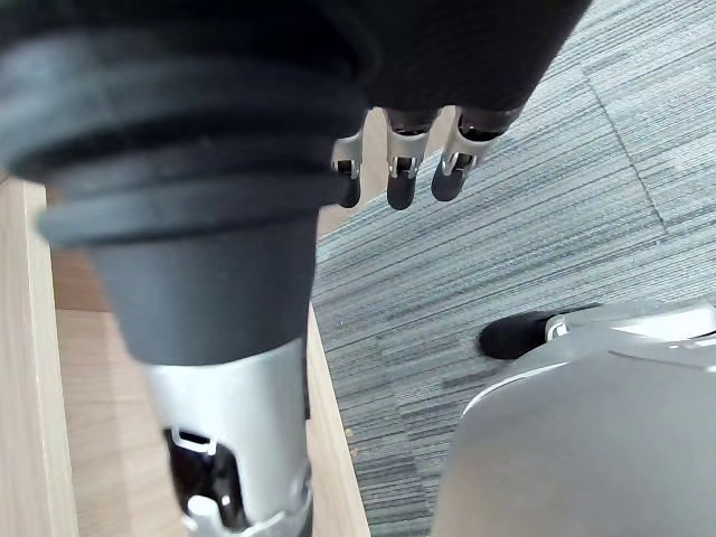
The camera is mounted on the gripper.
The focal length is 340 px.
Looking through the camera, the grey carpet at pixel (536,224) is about 56.5 centimeters away.
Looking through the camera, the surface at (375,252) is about 68.1 centimeters away.
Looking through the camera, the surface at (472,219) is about 61.0 centimeters away.
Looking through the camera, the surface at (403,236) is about 66.1 centimeters away.
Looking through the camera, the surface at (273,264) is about 6.0 centimeters away.
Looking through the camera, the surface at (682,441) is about 8.7 centimeters away.
